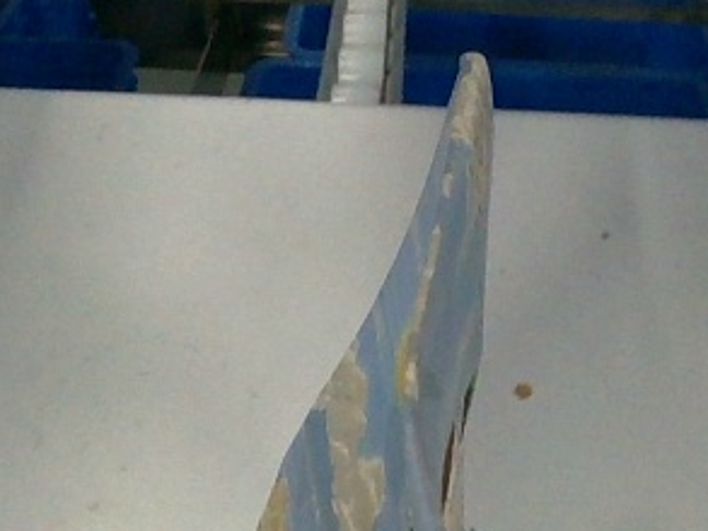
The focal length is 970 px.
- I wonder if point (327, 88) is further away from the camera than point (73, 515).
a. Yes
b. No
- a
- What's the depth to point (325, 194)?
a. 32.7 cm
b. 23.0 cm
- a
- In the actual world, point (532, 281) is how far from point (315, 172)?
a. 31.6 cm
b. 8.3 cm
c. 16.2 cm
- b
- Does point (532, 281) sit beyond the 40 cm mark from the camera?
a. No
b. Yes
- a
- For the log: distance between point (73, 515) and point (158, 196)?
a. 11.3 cm
b. 2.9 cm
c. 1.5 cm
d. 5.8 cm
- a
- How far off is point (327, 88) from point (614, 143)?
a. 33.1 cm
b. 17.6 cm
c. 62.3 cm
- b
- What's the camera's distance to point (158, 196)?
a. 18.4 cm
b. 32.6 cm
- b
- Point (614, 143) — depth?
a. 19.4 cm
b. 34.1 cm
c. 6.3 cm
d. 11.0 cm
- b
